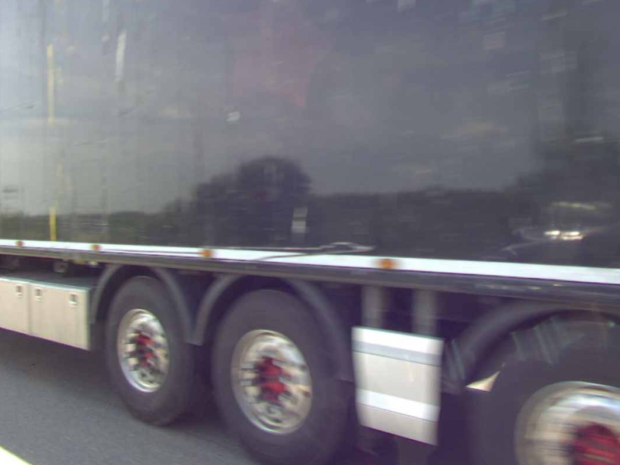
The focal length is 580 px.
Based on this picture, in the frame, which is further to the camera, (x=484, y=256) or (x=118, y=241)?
(x=118, y=241)

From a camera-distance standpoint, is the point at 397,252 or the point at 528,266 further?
the point at 397,252

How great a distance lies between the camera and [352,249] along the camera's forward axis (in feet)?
9.41

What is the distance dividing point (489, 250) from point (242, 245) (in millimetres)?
1469

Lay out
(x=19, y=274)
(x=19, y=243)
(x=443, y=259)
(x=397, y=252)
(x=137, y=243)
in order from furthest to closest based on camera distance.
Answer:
(x=19, y=274) > (x=19, y=243) > (x=137, y=243) > (x=397, y=252) > (x=443, y=259)

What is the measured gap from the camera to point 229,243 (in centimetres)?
348

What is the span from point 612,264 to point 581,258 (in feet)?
0.34

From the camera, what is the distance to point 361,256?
288 centimetres

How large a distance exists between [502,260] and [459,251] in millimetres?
186

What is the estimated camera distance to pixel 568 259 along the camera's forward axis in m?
2.22

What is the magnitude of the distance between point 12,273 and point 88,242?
283cm

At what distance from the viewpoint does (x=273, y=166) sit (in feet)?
10.6

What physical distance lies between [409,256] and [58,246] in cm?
339

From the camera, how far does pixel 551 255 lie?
2.29 meters

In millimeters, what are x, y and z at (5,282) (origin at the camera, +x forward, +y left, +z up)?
(6448, 3348, -537)

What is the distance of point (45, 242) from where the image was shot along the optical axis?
16.4 feet

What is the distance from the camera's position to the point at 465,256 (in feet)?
8.06

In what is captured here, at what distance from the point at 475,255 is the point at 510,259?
0.14 m

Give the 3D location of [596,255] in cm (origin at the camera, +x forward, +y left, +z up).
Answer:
(219, -107, -8)

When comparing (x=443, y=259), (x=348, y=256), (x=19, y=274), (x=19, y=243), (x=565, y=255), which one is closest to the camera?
(x=565, y=255)

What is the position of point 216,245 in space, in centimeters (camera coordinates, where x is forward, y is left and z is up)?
(353, 56, -8)

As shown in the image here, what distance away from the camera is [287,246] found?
3.17 metres

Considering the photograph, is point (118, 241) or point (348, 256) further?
point (118, 241)
